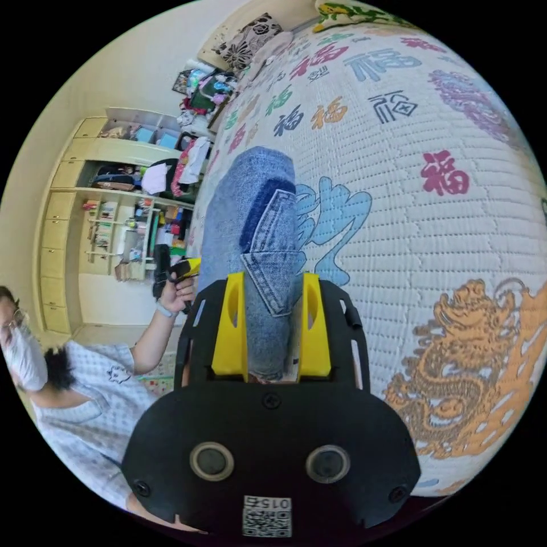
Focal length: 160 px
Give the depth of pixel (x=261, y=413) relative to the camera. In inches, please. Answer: 1.6
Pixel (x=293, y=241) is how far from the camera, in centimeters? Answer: 16.2
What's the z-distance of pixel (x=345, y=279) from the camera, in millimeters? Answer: 130
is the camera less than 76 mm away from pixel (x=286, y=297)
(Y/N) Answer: N
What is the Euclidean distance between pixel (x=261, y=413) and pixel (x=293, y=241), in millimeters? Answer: 148
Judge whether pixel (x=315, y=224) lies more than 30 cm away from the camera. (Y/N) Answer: N
